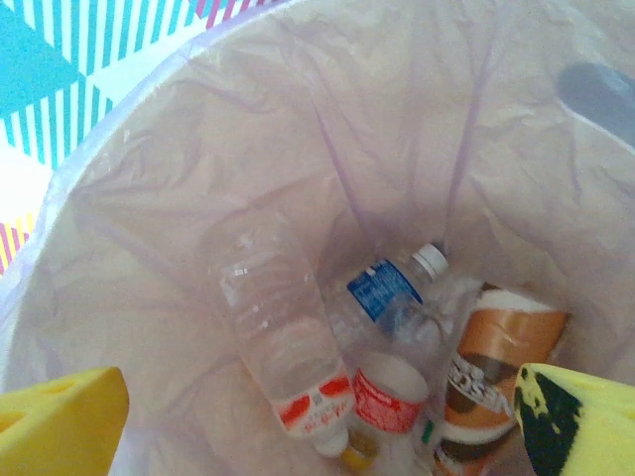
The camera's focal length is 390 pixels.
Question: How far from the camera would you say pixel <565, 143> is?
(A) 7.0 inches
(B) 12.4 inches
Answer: A

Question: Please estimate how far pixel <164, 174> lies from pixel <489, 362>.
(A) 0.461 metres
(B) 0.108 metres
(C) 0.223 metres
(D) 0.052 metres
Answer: C

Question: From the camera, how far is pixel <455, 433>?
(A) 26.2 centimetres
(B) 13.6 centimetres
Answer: A

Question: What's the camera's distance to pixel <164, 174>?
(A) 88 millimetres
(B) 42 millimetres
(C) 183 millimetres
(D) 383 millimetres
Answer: C

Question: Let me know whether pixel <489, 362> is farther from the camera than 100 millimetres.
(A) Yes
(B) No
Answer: A

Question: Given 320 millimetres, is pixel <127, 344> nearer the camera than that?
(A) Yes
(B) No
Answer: A

